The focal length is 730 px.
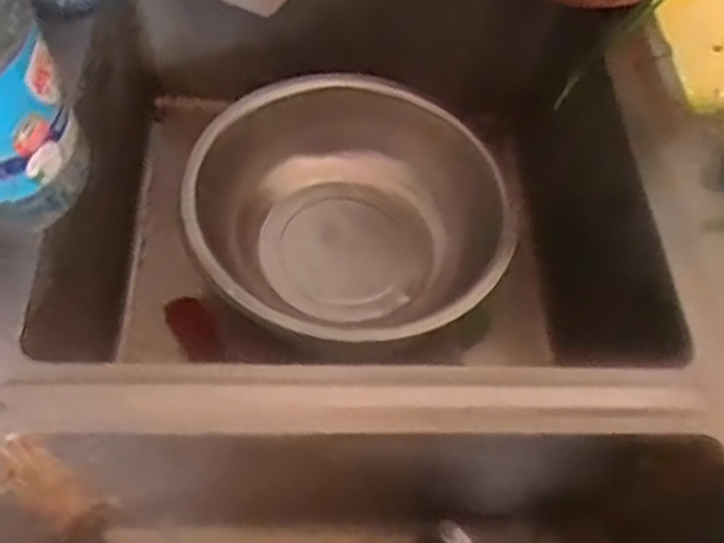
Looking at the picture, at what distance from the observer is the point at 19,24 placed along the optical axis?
1.471 feet

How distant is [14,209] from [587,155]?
515mm

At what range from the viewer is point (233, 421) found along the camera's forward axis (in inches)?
19.44

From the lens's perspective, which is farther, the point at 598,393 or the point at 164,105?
the point at 164,105

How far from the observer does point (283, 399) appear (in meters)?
0.502

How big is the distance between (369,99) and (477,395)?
1.397 ft

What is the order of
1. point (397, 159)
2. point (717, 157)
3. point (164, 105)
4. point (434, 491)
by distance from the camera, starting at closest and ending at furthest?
point (434, 491), point (397, 159), point (164, 105), point (717, 157)

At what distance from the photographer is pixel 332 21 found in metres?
0.881

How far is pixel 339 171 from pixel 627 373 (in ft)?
1.366

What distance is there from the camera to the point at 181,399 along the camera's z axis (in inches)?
19.25

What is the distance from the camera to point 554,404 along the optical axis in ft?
1.720

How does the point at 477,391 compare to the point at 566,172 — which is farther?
the point at 566,172

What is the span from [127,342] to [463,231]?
0.385m

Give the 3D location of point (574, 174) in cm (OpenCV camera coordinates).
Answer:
(21.4, -9.8, 74.1)

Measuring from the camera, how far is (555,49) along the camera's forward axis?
0.799 metres

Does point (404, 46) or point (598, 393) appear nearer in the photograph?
point (598, 393)

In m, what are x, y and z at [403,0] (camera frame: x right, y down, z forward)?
(0.046, -0.302, 0.821)

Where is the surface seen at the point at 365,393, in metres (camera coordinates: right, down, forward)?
(0.002, 0.086, 0.509)

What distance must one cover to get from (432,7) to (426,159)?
0.166 m

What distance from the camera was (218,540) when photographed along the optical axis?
26.19 inches

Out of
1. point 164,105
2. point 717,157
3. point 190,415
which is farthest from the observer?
point 717,157

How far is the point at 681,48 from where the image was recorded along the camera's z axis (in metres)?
1.080

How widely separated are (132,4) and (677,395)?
68.0 centimetres
